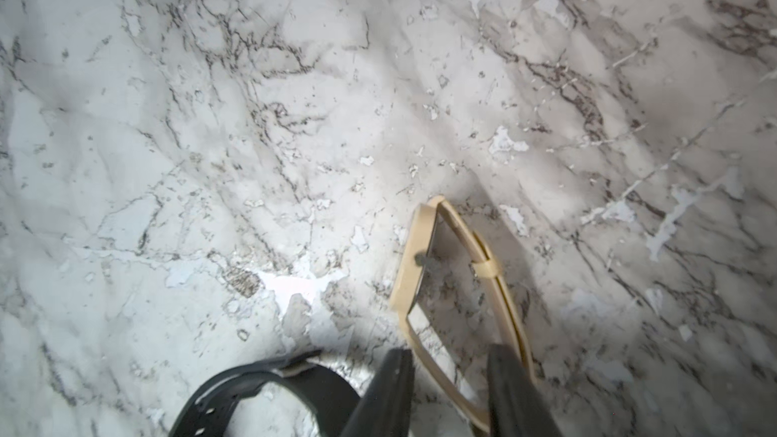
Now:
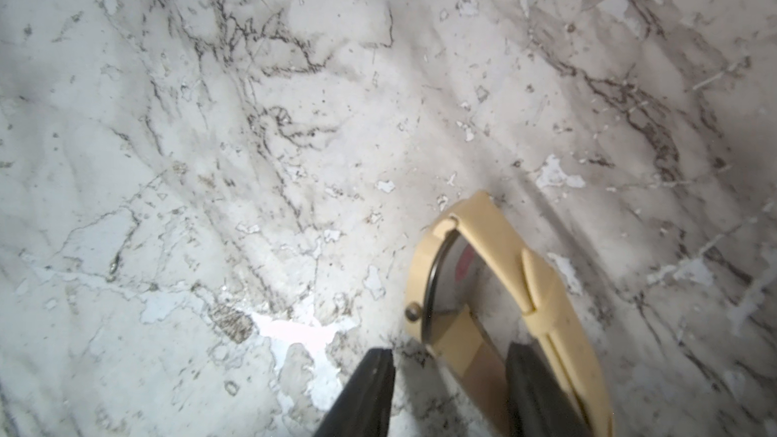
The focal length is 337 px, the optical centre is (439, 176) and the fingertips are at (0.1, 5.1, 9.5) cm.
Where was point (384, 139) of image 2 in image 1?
[364, 122]
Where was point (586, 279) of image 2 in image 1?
[531, 224]
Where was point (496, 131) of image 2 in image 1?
[455, 110]
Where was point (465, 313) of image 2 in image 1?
[433, 259]
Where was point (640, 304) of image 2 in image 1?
[576, 240]
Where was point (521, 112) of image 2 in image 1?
[475, 93]
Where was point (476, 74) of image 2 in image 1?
[438, 66]
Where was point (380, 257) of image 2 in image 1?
[364, 218]
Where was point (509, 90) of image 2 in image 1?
[465, 77]
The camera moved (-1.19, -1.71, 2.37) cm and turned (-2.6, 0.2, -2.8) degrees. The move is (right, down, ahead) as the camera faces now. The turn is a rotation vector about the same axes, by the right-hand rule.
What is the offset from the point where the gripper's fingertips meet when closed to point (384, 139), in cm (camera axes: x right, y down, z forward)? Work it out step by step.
Match in image 1: (364, 122)
Lens distortion: small, but non-square pixels can throw off triangulation
Depth by eye: about 12.0 cm
Right of the camera = (x - centre x) * depth / focal length = (384 - 439) * 12.0 / 337 = -2.0 cm
Down from the camera = (y - centre y) * depth / focal length = (139 - 176) * 12.0 / 337 = -1.3 cm
From the fingertips = (right, down, depth) - fingertips = (-2.0, -1.3, 12.0) - (0.1, 5.1, 9.5) = (-2.1, -6.4, 2.5) cm
Between the fingers? no
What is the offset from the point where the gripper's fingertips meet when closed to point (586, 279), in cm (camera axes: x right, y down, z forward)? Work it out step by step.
Match in image 1: (531, 224)
Lens distortion: small
Without the rotation = (531, 224) rotated by (2.6, -0.2, 2.8) degrees = (527, 213)
Disparity in y = 213 - 279 = -66 px
Pixels from centre = 213 - 176 = 37 px
Depth = (focal length * move down - pixels from centre * move ahead) / disparity = (337 * (-1.71) - 37 * 2.37) / (-66) = (-576.27 - 87.69) / (-66) = -663.96 / (-66) = 10.1 cm
Right of the camera: about 4.4 cm
Down from the camera: about 2.9 cm
From the fingertips = (right, down, depth) - fingertips = (4.4, 2.9, 10.1) - (0.1, 5.1, 9.5) = (4.3, -2.2, 0.6) cm
Between the fingers? no
